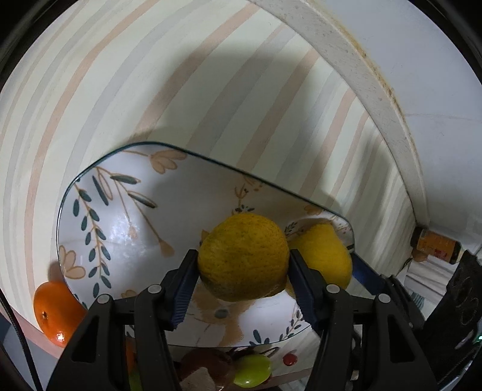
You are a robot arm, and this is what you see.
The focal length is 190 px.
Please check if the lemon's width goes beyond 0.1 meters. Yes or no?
no

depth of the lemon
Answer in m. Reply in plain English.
The lemon appears at a camera distance of 0.095 meters.

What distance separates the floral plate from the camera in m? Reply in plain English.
Seen from the camera, the floral plate lies at a depth of 0.100 meters.

